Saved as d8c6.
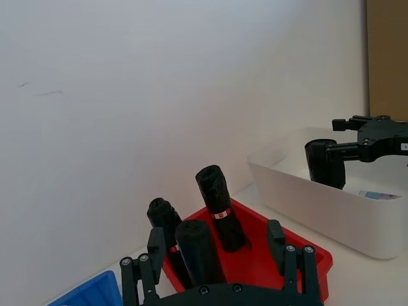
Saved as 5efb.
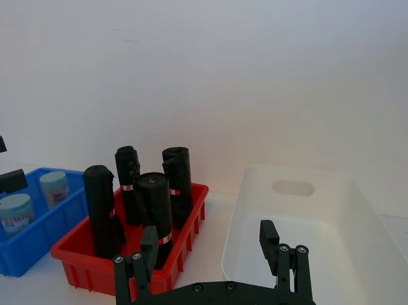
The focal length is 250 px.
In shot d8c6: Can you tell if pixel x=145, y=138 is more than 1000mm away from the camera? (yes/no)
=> No.
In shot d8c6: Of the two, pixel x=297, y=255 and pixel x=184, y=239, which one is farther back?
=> In terms of distance to the camera, between pixel x=297, y=255 and pixel x=184, y=239 the larger belongs to pixel x=184, y=239.
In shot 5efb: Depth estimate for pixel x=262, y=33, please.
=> From where the picture was taken, pixel x=262, y=33 is about 469mm away.
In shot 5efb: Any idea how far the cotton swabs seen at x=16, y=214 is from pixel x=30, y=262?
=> A string stretched from the cotton swabs seen at x=16, y=214 to pixel x=30, y=262 would measure 89mm.
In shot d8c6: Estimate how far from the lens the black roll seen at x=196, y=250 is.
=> The range from the camera to the black roll seen at x=196, y=250 is 272mm.
